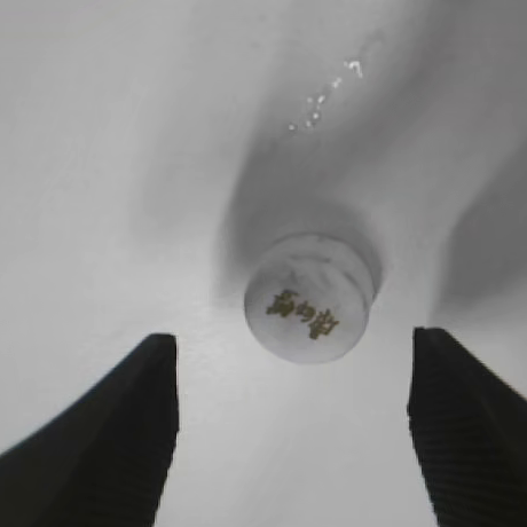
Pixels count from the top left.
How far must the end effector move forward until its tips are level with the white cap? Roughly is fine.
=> 0.01 m.
